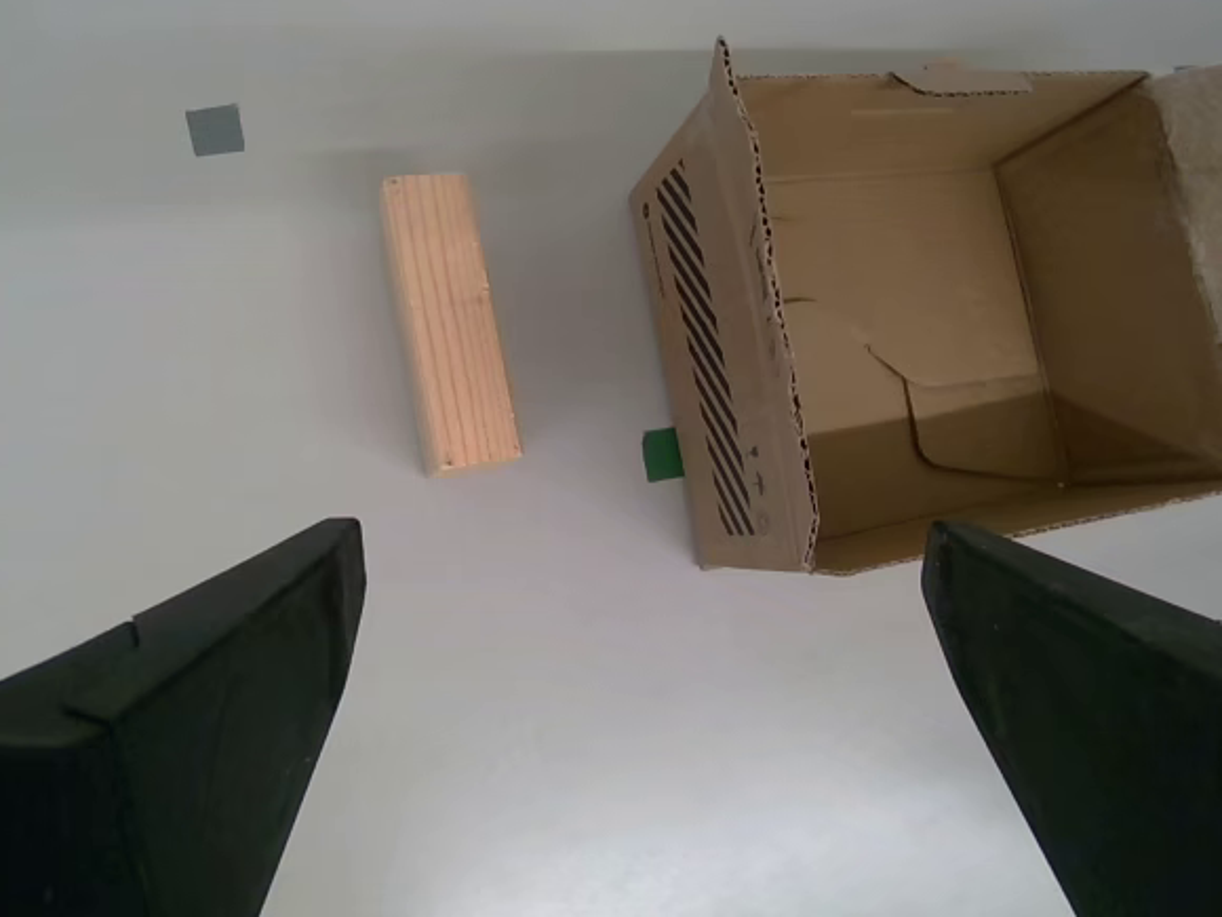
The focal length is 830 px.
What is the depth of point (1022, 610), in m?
0.09
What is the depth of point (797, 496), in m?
0.29
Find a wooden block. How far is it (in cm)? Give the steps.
Pixel: (437, 264)
Edge pixels: (422, 176), (475, 466)
Size in pixels = sqrt((475 - 422)**2 + (466 - 176)**2) = 295 px
Actual size ~ 12.5 cm
Depth = focal length * actual size / size in pixels = 830 * 12.5 / 295 = 35.2 cm
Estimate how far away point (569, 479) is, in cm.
40.7
